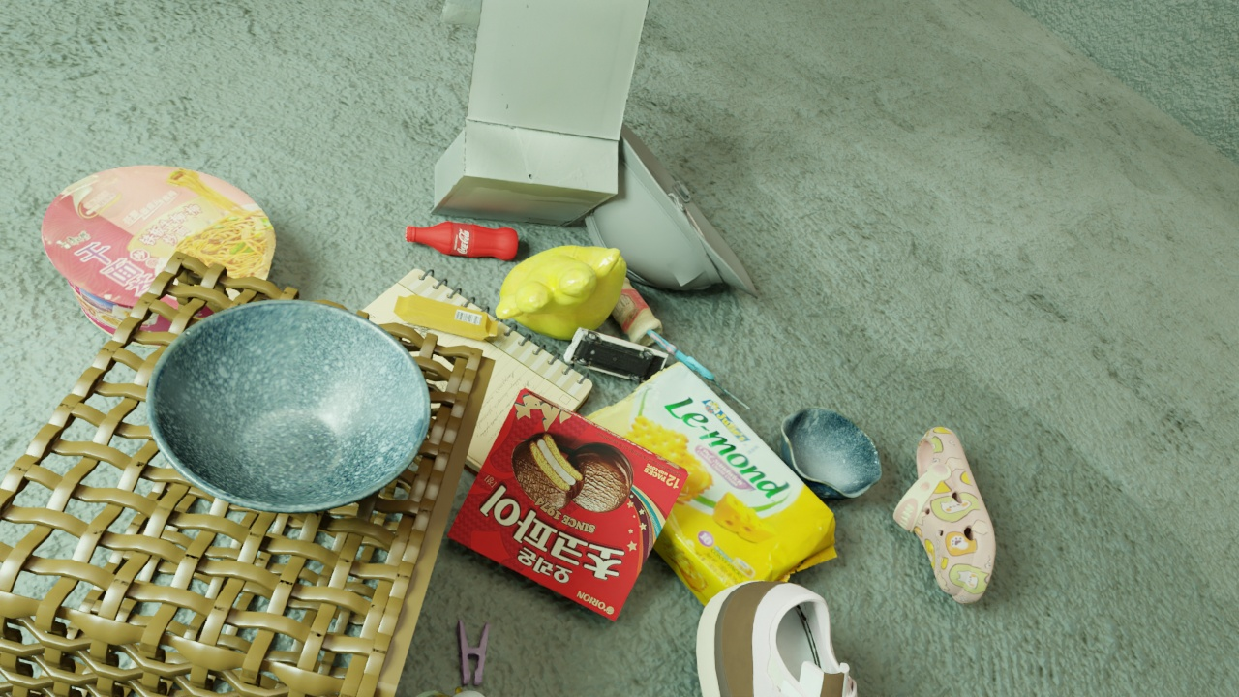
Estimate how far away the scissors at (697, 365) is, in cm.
90.7
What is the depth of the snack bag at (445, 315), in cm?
85.7
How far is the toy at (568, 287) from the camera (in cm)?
87.9
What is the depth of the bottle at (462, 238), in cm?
96.3
